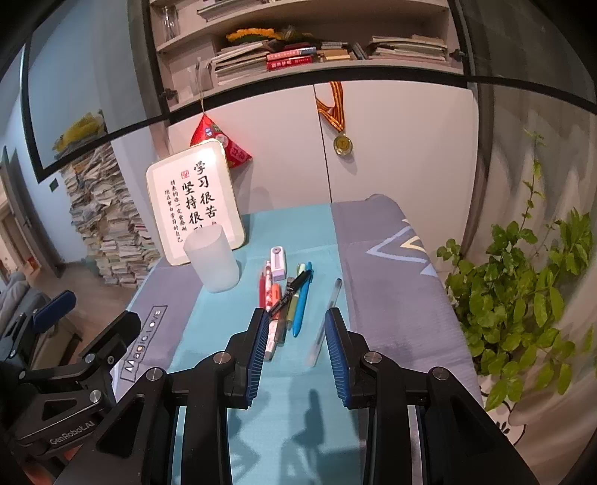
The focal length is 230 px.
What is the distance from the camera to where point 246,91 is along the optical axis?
22.38 inches

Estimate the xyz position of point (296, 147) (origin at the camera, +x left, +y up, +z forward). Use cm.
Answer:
(0.0, 33.0, 65.6)

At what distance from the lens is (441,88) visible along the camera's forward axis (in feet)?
1.49

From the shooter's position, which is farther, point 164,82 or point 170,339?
point 164,82

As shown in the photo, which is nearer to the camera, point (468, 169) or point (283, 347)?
point (283, 347)

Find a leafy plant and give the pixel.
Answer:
(522, 299)

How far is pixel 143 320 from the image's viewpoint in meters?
0.35

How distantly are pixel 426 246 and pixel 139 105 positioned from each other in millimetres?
1182

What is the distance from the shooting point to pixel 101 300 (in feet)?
4.11

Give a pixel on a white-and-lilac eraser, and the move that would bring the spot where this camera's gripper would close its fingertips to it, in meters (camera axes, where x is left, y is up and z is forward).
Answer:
[277, 262], offset (0.034, 0.024, 0.266)

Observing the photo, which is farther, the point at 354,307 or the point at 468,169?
the point at 468,169

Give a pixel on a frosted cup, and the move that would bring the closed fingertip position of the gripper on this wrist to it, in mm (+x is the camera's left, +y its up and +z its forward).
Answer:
[211, 258], offset (133, 31, 210)

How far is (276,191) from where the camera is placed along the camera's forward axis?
29.82 inches

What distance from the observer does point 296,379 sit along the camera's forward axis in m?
0.24

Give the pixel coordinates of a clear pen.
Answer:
[320,338]

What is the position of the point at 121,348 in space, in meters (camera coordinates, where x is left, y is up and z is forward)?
(0.099, -0.053, 0.094)

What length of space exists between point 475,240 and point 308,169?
0.75 metres

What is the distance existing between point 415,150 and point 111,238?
158.7 centimetres

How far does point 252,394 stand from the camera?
69 millimetres

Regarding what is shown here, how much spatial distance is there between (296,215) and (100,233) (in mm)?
1365

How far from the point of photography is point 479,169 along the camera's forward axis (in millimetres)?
586
